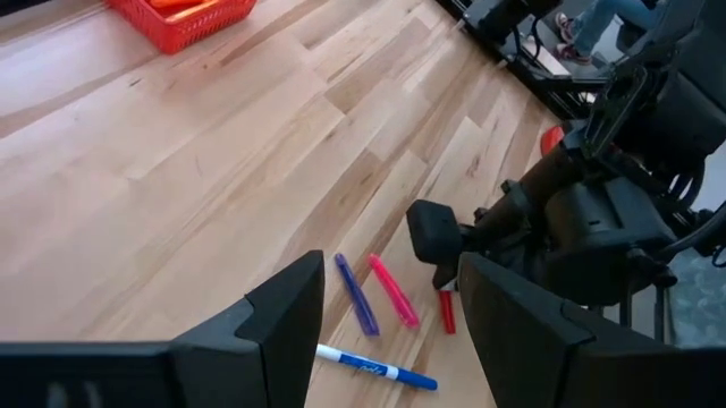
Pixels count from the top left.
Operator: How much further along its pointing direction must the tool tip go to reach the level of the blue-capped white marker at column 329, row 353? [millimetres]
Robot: That'd be 168 mm.
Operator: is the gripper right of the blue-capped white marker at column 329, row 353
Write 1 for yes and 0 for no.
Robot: 1
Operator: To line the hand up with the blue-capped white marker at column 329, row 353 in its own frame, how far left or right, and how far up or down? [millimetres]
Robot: The gripper should go 43 mm left and 180 mm down.
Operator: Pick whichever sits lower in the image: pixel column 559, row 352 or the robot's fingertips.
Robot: In the image, pixel column 559, row 352 appears lower than the robot's fingertips.
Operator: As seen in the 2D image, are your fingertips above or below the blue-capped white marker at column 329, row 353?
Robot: In the 2D image, the fingertips are above the blue-capped white marker at column 329, row 353.
